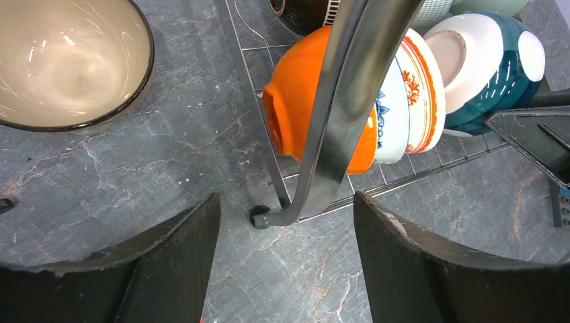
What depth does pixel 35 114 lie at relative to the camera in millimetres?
220

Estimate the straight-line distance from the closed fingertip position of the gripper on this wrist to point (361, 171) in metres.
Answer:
0.09

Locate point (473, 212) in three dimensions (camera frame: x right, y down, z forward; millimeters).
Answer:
(239, 65, 374)

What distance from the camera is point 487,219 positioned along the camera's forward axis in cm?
37.8

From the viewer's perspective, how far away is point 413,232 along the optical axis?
0.300 ft

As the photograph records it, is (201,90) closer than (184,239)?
No

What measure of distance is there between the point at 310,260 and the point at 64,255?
216 millimetres

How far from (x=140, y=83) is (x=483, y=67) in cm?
28.2

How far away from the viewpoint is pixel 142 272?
0.07m

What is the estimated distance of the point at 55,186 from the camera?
24.2 cm

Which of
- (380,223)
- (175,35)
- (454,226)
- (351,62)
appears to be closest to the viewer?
(351,62)

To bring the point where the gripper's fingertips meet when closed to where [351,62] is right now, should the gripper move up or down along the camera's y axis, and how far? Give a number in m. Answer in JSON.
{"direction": "up", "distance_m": 0.047}

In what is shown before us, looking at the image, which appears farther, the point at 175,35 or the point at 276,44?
the point at 276,44

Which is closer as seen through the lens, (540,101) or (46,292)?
(46,292)

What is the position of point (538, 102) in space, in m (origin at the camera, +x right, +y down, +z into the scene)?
(0.214, -0.051, 0.247)

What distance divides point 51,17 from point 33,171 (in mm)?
125

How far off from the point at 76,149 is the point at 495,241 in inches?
19.10

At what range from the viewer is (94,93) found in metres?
0.26

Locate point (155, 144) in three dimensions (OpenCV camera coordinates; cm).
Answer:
(-12.6, -1.7, 27.2)

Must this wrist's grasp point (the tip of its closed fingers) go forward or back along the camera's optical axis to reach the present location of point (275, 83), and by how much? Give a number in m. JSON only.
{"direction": "forward", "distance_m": 0.059}

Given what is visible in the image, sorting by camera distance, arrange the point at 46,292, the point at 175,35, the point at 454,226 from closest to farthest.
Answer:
the point at 46,292 → the point at 175,35 → the point at 454,226

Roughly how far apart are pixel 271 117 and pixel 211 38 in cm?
14.3

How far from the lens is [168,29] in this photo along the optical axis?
11.66 inches

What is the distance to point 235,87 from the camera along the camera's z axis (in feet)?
1.01

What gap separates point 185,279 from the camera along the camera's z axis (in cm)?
9.8

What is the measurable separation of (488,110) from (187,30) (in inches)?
11.73

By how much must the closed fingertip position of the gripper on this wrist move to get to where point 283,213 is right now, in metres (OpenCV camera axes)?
(-0.001, 0.012, 0.027)
